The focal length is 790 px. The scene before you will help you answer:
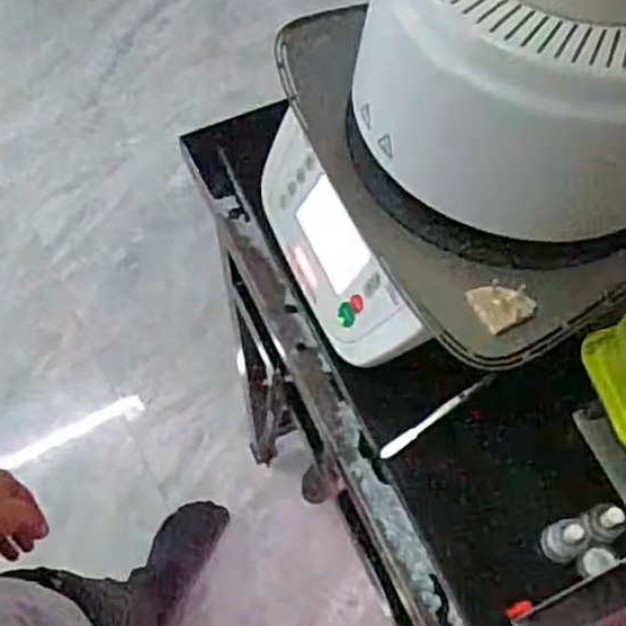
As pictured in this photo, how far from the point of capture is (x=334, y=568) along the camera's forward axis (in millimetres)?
1373

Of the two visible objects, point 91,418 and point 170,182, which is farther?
point 170,182

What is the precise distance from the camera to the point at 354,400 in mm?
721

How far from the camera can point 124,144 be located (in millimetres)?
1838

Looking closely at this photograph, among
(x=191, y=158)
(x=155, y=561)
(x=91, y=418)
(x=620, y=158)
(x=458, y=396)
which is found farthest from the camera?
(x=91, y=418)

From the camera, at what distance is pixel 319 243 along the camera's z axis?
725 mm

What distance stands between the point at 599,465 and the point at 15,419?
44.21 inches

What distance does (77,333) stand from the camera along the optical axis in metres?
1.595

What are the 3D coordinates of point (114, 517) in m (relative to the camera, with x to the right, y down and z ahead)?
(-0.349, 0.359, 1.362)

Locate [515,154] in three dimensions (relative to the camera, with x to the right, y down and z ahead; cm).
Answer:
(13.5, -10.6, 54.8)

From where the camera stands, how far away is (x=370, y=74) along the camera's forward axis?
1.944 ft

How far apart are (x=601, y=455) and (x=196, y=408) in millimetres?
956

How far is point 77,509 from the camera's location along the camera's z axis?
53.55 inches

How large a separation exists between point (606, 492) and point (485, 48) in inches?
15.38

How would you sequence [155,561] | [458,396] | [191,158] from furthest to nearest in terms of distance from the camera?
[155,561], [191,158], [458,396]

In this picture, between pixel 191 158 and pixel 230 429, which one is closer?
pixel 191 158

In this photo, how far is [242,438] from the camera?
148.2cm

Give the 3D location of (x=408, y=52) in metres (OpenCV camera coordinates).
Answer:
(0.063, -0.174, 0.547)

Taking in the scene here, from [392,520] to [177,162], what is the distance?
4.309 ft

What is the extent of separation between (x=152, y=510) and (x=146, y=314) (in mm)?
440

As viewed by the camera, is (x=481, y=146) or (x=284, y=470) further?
(x=284, y=470)

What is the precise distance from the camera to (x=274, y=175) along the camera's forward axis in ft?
2.545

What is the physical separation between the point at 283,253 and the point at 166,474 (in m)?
0.787
